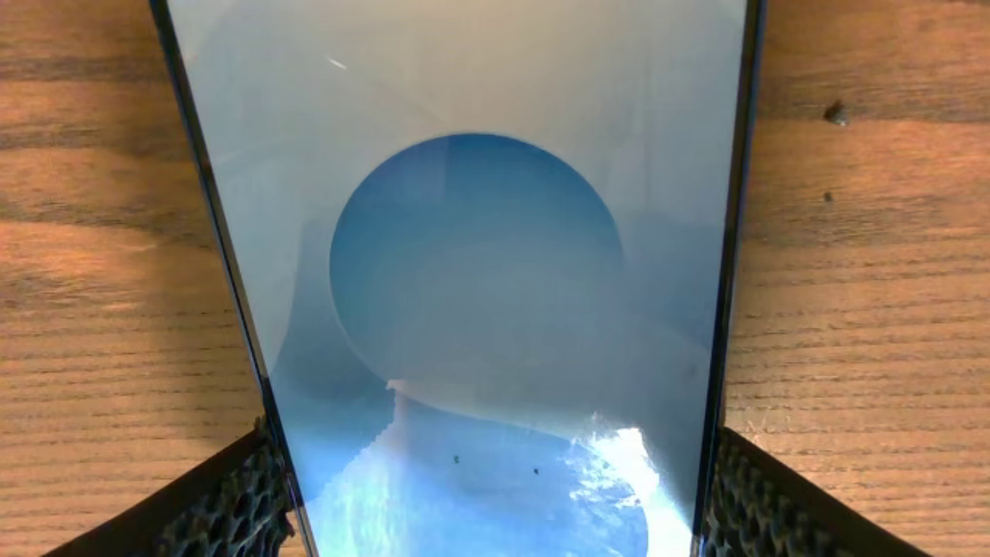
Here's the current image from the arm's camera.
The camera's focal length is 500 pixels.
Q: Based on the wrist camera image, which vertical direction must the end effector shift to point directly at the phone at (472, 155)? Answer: Direction: up.
